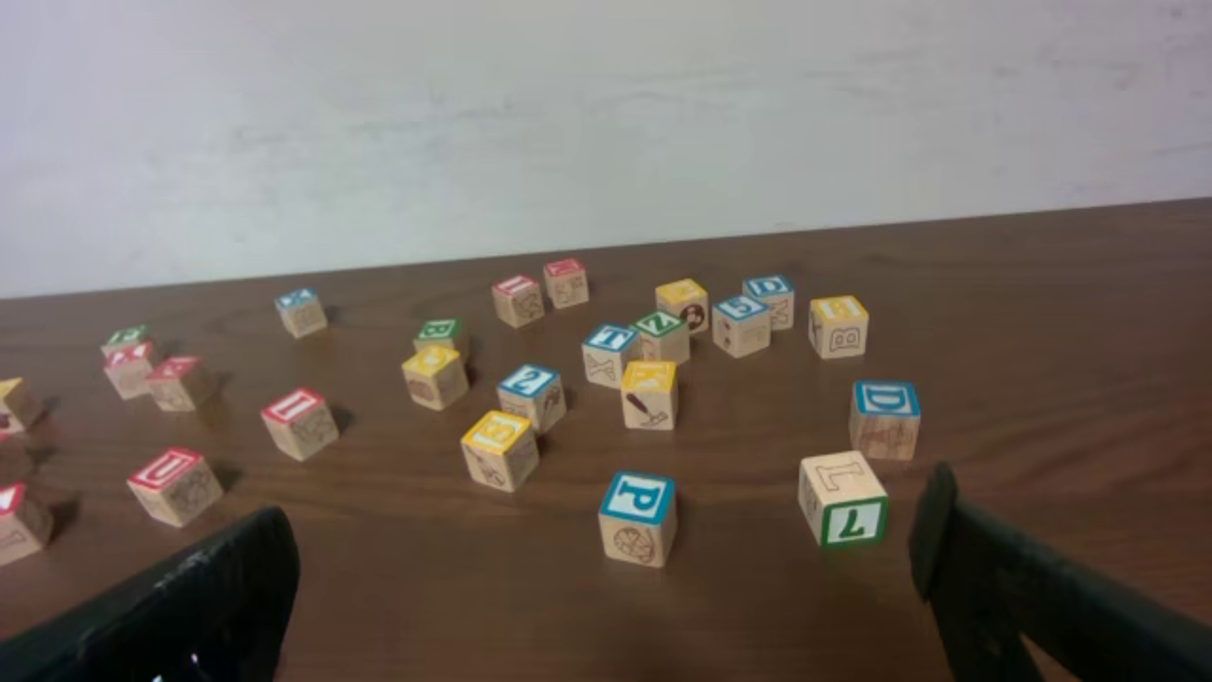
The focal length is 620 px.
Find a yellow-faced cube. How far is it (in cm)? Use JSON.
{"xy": [499, 442], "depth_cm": 33.5}
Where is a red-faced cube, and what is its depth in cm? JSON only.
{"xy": [300, 425], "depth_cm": 38.1}
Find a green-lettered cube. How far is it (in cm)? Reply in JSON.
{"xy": [843, 499], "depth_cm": 27.2}
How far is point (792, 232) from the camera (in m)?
0.60
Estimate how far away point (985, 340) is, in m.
0.41
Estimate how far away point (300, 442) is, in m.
0.38
